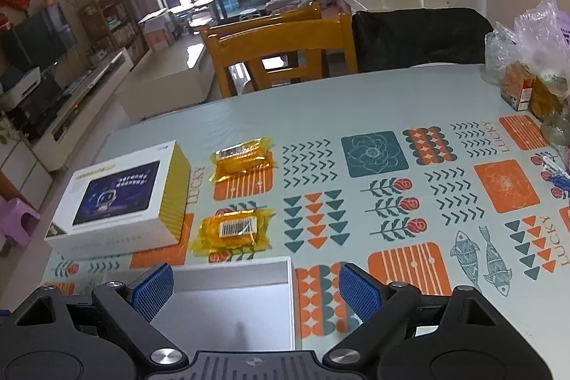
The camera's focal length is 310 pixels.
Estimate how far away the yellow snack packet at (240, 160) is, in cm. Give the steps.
Real span: about 5.0 cm
Edge pixels: (236, 145), (244, 173)
Span in the image = sqrt((244 - 236)^2 + (173 - 145)^2) = 29 px
Depth = focal length * real span / span in the image = 310 * 5.0 / 29 = 53.4 cm
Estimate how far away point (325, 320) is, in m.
0.33
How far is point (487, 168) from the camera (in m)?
0.40
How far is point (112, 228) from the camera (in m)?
0.42
